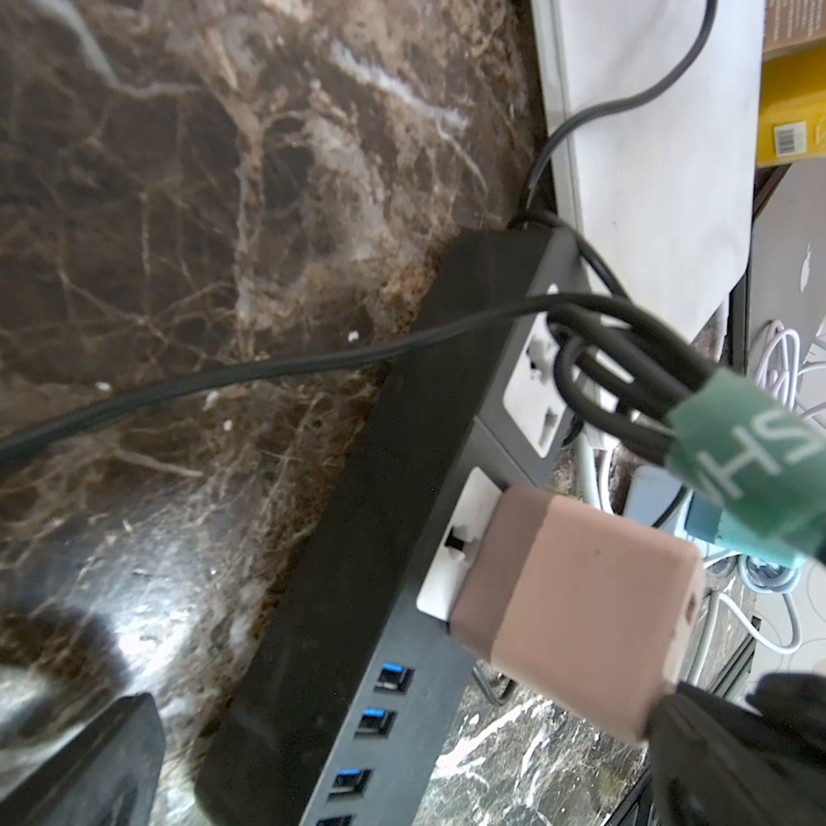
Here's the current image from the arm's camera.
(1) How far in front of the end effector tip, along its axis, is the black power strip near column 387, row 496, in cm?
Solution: 3.9 cm along the approach axis.
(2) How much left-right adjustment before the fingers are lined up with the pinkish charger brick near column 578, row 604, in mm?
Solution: Just about 40 mm to the right.
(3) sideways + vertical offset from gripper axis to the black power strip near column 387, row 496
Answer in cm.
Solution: It's 0.2 cm to the left and 2.3 cm up in the gripper's frame.
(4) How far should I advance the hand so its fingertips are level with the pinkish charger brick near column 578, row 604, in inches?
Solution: 0.8 in forward.
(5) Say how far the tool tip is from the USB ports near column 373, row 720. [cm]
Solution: roughly 2.3 cm
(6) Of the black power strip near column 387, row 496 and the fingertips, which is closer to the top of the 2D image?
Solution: The black power strip near column 387, row 496 is closer to the top edge than the fingertips.
